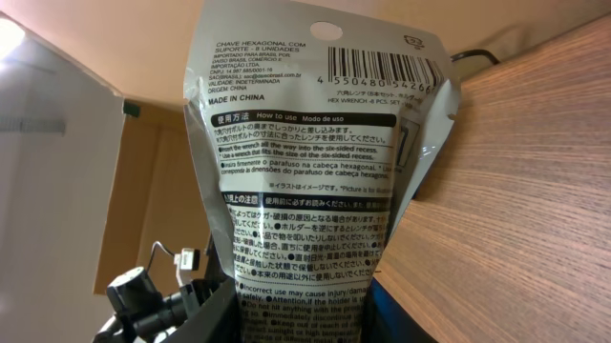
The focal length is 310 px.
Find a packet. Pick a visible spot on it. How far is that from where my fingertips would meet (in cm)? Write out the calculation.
Where the fingertips would meet: pixel (301, 284), depth ≈ 9.5 cm
Packet: pixel (319, 122), depth ≈ 7.4 cm
Ahead = object depth − fingertip depth = 7.4 − 9.5 = -2.1 cm
Right of the fingertips ≈ 0.4 cm
Down from the fingertips ≈ -4.6 cm
Distance = √(ahead² + right² + down²) = √((-2.1)² + 0.4² + (-4.6)²) = 5.1 cm
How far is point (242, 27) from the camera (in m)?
0.081
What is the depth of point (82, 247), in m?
2.367
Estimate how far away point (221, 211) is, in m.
0.079
